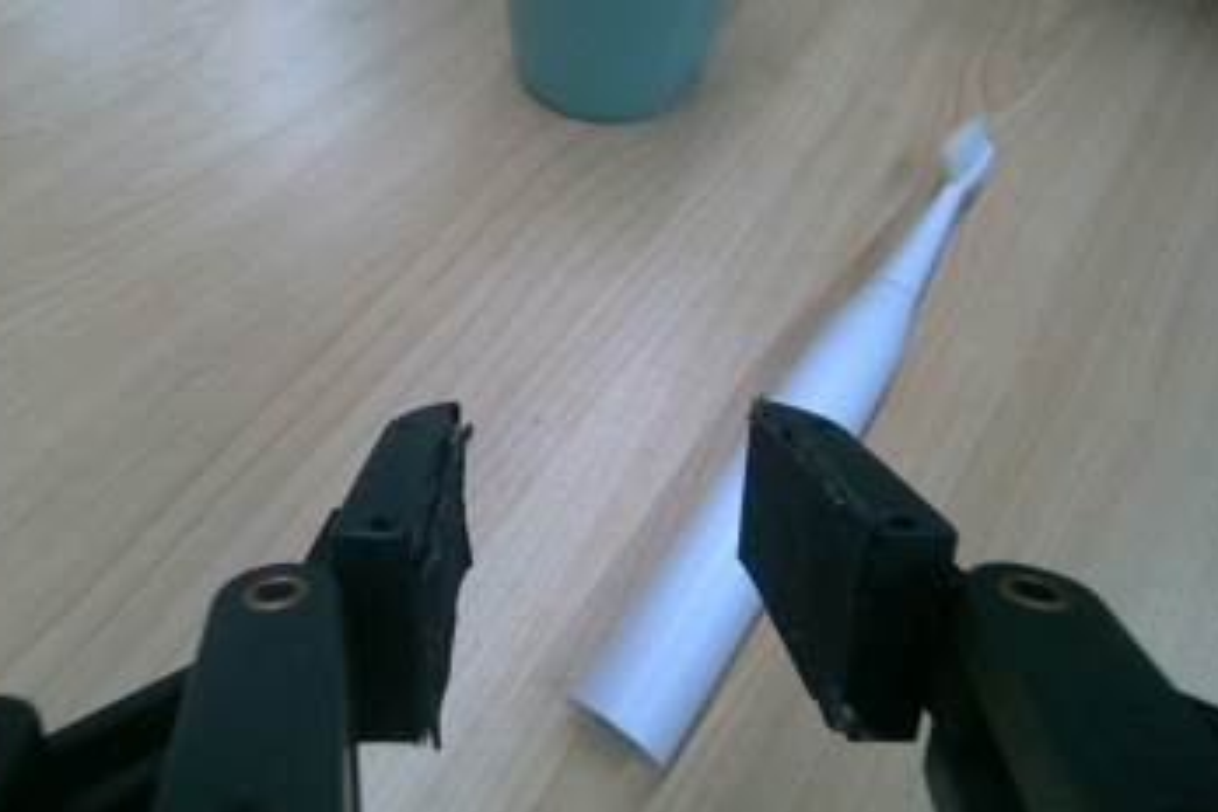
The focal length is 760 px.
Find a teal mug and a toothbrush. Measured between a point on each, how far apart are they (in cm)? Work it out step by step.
Teal mug: at (610, 54), depth ~ 25.3 cm
Toothbrush: at (652, 677), depth ~ 16.7 cm
Gap across the image ~ 17.9 cm
Depth gap = 25.3 - 16.7 = 8.6 cm
Total distance = sqrt(gap across the image**2 + depth gap**2) = sqrt(17.9**2 + 8.6**2) = 19.9 cm
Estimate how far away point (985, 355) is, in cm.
22.9
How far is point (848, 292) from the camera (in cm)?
24.1
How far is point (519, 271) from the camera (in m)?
0.246
